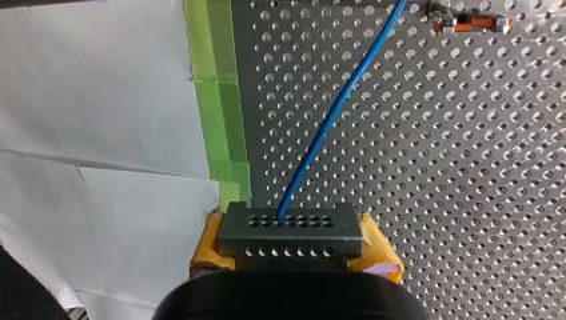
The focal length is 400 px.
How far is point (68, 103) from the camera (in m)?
0.49
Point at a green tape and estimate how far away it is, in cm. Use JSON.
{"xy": [204, 36], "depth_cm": 41.6}
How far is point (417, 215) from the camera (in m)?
0.45
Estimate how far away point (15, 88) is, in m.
0.50
